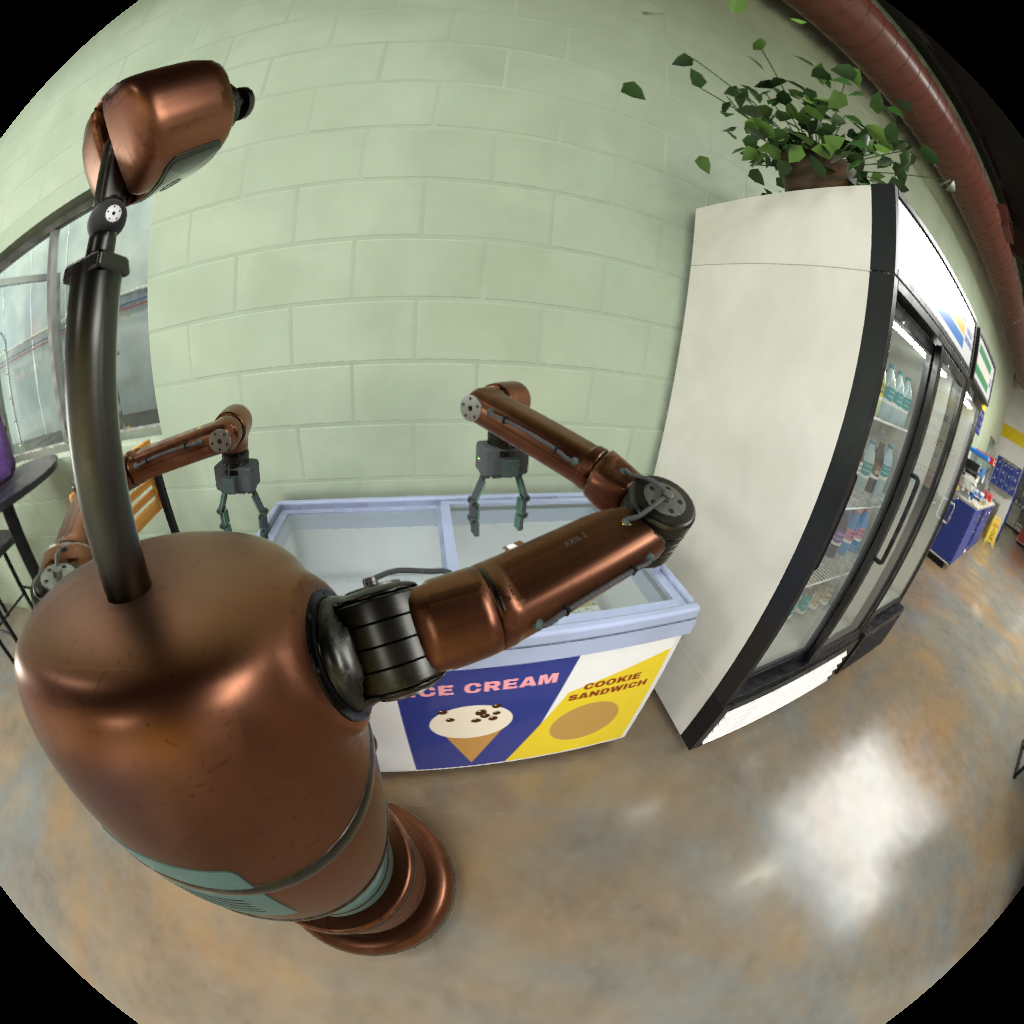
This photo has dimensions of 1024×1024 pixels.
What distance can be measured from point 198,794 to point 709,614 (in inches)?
53.00

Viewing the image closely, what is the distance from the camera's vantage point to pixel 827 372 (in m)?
0.66

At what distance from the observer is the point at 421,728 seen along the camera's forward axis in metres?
0.91

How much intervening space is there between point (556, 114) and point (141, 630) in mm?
1566

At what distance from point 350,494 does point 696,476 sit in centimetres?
122.2

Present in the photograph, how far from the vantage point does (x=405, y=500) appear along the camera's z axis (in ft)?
4.18

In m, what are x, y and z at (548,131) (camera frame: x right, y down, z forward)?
(0.118, -1.232, 0.794)

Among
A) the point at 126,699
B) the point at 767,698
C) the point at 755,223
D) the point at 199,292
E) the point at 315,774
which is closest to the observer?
the point at 126,699

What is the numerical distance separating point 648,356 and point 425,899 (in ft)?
6.04

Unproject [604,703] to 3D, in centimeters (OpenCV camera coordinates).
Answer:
(28.0, 58.0, 103.5)

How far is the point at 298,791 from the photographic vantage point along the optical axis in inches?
8.33

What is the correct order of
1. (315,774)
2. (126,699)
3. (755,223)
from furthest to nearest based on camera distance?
(755,223) → (315,774) → (126,699)

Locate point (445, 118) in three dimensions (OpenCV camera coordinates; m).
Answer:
(-0.206, -1.221, 0.719)

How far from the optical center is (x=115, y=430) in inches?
7.13

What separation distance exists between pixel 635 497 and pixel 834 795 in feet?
5.81

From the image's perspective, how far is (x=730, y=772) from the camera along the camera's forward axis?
3.604ft

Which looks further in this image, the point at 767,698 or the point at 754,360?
the point at 767,698

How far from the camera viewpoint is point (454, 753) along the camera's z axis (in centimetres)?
102.0

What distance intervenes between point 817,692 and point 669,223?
227.0 centimetres

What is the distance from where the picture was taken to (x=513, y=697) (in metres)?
0.91

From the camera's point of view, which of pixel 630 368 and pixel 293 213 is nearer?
pixel 293 213

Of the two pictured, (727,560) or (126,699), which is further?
(727,560)

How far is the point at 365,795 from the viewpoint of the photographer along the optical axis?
0.995 feet
